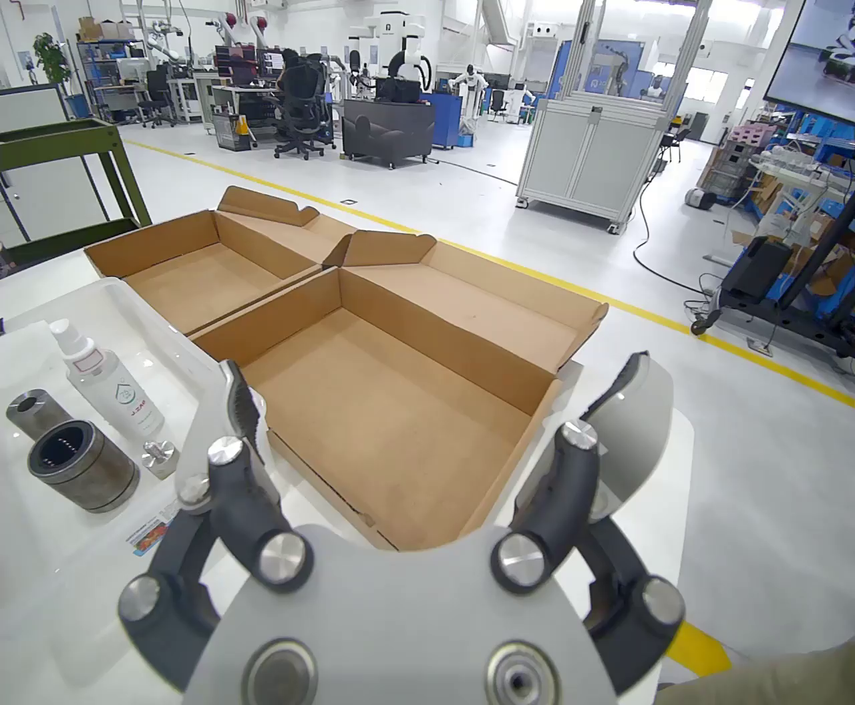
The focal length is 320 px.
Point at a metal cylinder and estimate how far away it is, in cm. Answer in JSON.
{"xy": [93, 454], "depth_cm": 23.9}
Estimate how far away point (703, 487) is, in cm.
98.8
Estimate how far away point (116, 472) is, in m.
0.262
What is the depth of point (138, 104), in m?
4.251
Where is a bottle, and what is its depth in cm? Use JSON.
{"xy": [99, 375], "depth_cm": 25.5}
